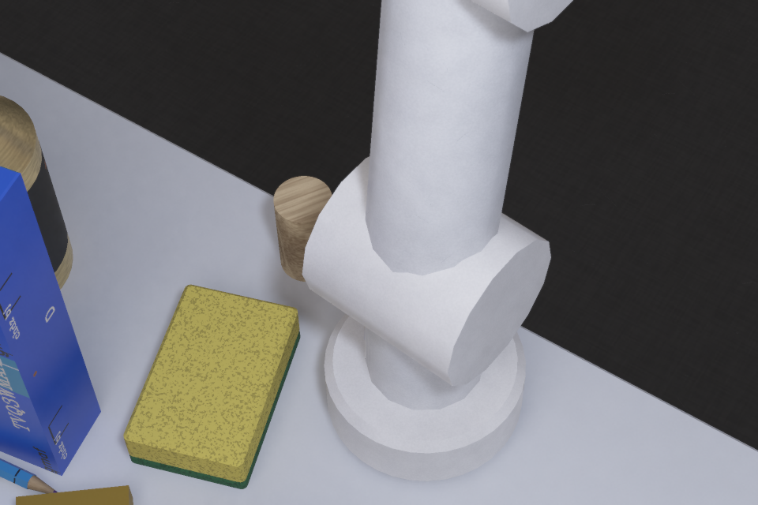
distance from the cylinder @ (298, 218) to the sponge @ (213, 387) - 4 inches
closer one (the cylinder @ (298, 218), the spot at (283, 35)) - the cylinder @ (298, 218)
the sponge @ (213, 387) depth from viewpoint - 27 inches
the spot at (103, 420)-the spot at (320, 35) closer to camera - the spot at (103, 420)
